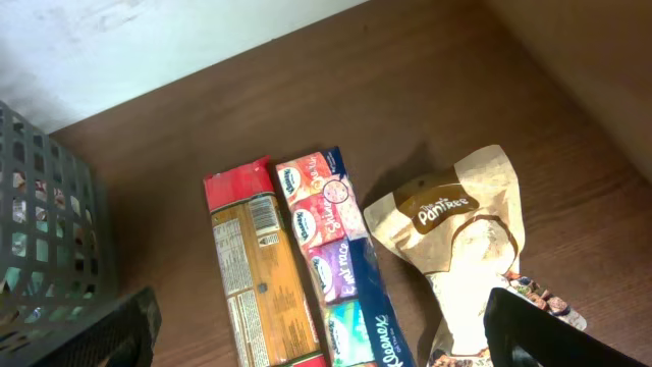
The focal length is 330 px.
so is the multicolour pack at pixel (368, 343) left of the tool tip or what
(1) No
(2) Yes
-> (1)
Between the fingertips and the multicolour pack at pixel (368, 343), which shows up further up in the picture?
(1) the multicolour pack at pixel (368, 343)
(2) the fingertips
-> (2)
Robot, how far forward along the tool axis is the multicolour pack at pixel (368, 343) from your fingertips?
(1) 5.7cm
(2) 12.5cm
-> (2)
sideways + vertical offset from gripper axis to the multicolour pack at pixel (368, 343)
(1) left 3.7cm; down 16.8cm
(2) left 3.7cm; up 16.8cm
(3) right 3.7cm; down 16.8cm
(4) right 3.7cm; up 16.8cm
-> (3)
